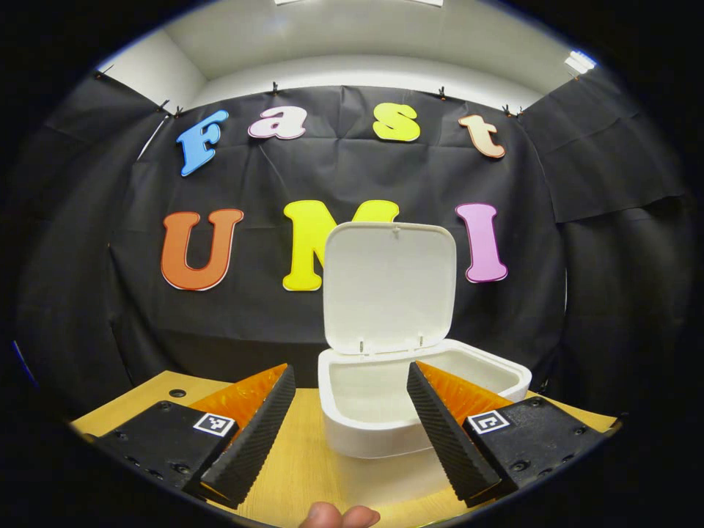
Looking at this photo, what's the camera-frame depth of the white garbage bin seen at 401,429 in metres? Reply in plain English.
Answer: I'd estimate 0.122 meters.
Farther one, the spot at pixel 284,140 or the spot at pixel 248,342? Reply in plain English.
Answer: I'd go with the spot at pixel 284,140.
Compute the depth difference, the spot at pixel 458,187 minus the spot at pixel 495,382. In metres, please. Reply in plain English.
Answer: The spot at pixel 458,187 is farther by 0.533 meters.
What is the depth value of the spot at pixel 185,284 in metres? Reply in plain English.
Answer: The camera is 0.618 meters from the spot at pixel 185,284.
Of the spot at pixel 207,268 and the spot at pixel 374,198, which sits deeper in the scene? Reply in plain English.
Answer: The more distant is the spot at pixel 374,198.
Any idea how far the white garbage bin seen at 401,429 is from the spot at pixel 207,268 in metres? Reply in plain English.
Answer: Approximately 0.725 meters.
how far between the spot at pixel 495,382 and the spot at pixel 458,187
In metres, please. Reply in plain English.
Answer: It's about 0.743 meters.
